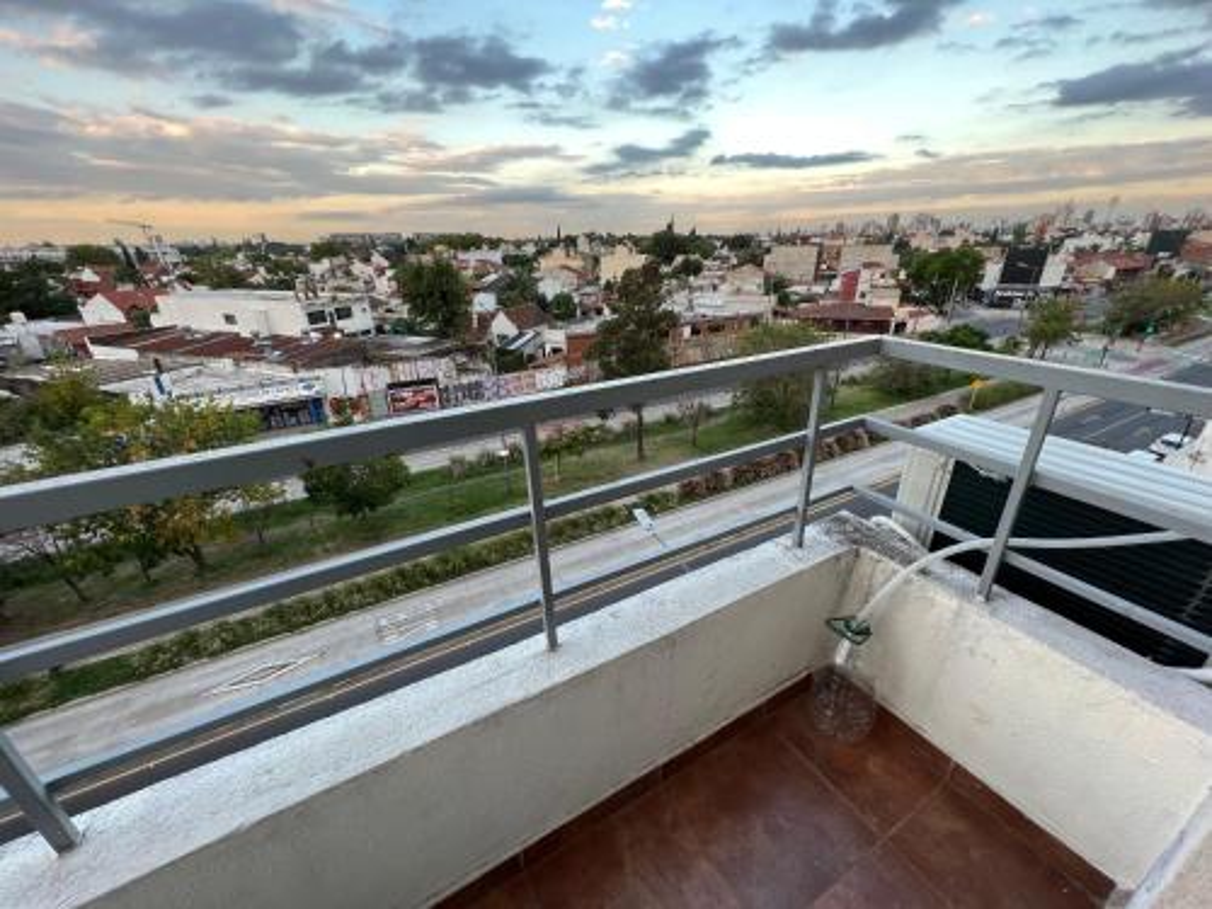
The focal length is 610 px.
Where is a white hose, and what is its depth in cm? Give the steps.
Position in the image: (1014, 546)
Edges: (869, 599), (1179, 536)
Size in pixels = √((1179 - 869)² + (599 - 536)²) = 316 px
Physical size ≈ 57.5 cm
Distance from the camera = focal length × physical size / size in pixels = 610 × 57.5 / 316 = 111.0 cm
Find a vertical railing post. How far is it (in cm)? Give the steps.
Position in the image: (539, 529)
Edges: (529, 427), (551, 648)
Size in pixels = √((551 - 529)² + (648 - 427)²) = 222 px
Physical size ≈ 36.5 cm
Distance from the camera = focal length × physical size / size in pixels = 610 × 36.5 / 222 = 100.3 cm
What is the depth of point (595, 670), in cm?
112.6
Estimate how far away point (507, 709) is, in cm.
107.2
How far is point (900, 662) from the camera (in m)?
1.324
